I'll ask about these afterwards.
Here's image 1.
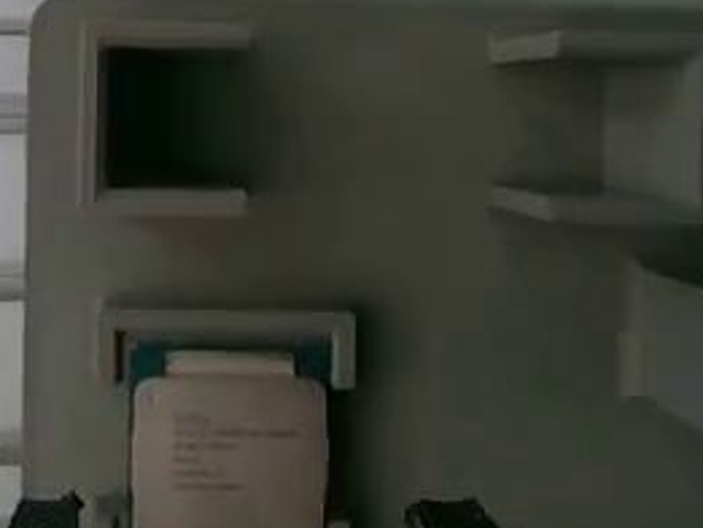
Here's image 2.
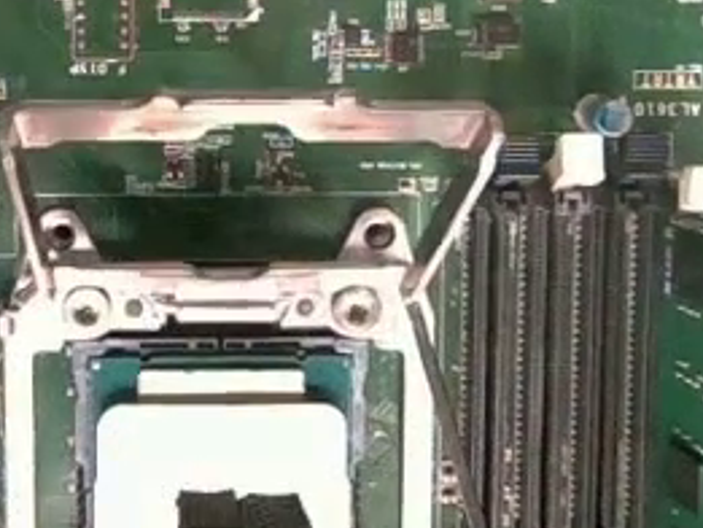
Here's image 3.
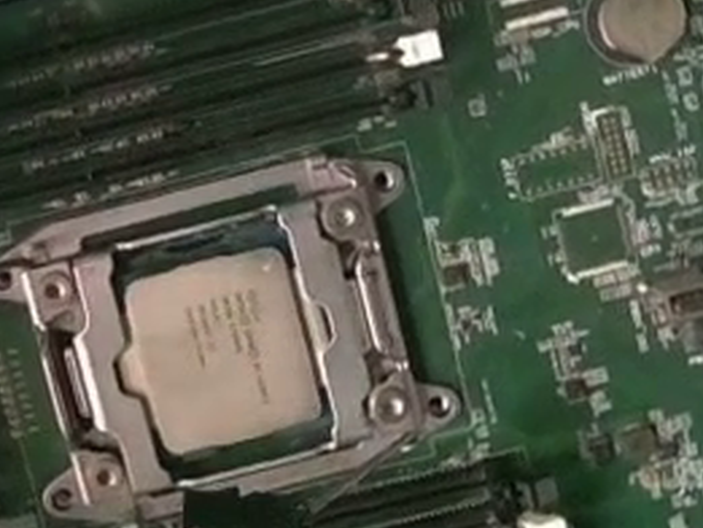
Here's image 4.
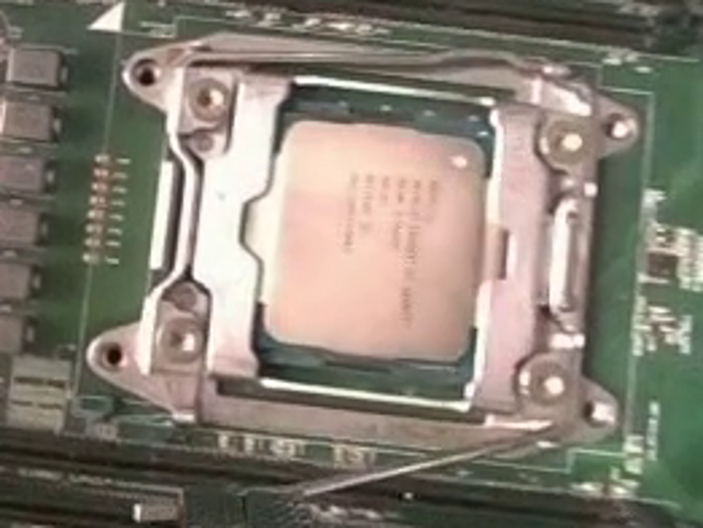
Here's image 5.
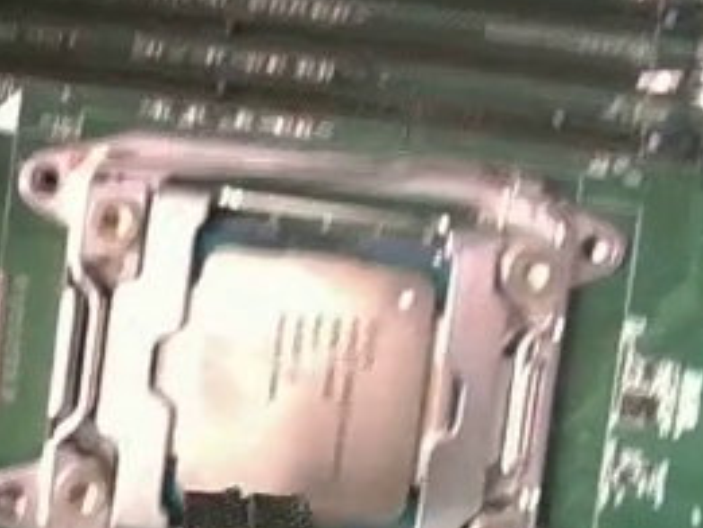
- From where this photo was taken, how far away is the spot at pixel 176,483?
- 7 inches.
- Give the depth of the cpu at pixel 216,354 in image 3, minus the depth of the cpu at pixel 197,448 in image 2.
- 3 inches.
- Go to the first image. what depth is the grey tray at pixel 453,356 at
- 10 inches.
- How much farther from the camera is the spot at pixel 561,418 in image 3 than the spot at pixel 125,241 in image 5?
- 4 inches.
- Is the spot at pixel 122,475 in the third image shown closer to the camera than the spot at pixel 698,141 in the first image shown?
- No.
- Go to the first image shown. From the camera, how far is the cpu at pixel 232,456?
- 9 inches.
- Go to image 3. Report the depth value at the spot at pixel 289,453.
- 10 inches.
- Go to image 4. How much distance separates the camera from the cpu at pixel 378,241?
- 8 inches.
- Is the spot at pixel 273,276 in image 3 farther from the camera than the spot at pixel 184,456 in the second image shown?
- Yes.
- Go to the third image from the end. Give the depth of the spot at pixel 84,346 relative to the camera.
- 10 inches.
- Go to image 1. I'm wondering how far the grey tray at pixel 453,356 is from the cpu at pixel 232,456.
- 2 inches.
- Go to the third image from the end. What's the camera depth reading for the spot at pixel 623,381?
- 11 inches.
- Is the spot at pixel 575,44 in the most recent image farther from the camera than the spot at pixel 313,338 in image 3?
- No.
